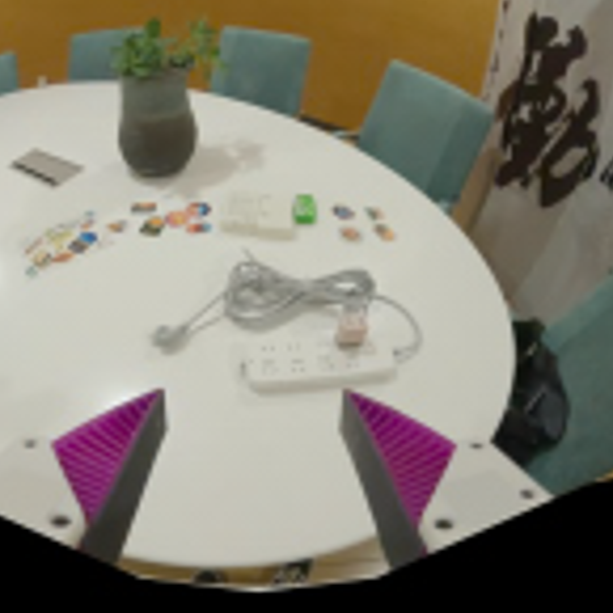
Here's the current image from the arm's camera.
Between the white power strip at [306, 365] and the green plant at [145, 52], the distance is 67.6 cm.
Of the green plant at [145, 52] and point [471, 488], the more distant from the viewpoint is the green plant at [145, 52].
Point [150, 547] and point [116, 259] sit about 52.5 cm from each other.
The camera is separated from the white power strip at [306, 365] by 54.7 cm.
